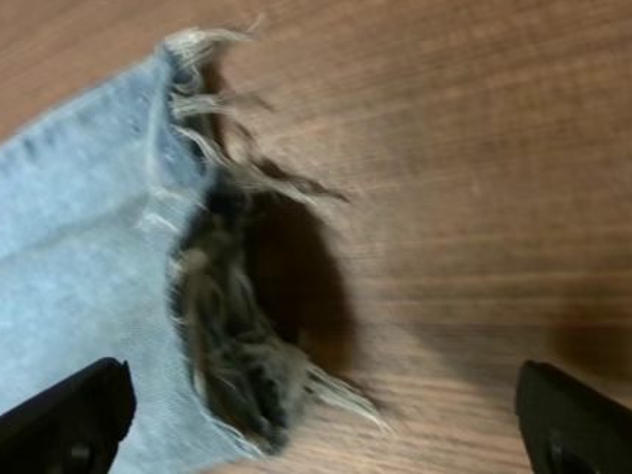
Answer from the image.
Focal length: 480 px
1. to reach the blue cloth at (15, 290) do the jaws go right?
Nope.
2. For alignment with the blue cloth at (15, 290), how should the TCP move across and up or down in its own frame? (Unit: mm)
142 millimetres to the left, 52 millimetres down.
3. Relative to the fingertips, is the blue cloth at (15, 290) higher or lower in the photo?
Higher.
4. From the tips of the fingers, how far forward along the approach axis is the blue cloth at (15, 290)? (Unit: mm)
107 millimetres.
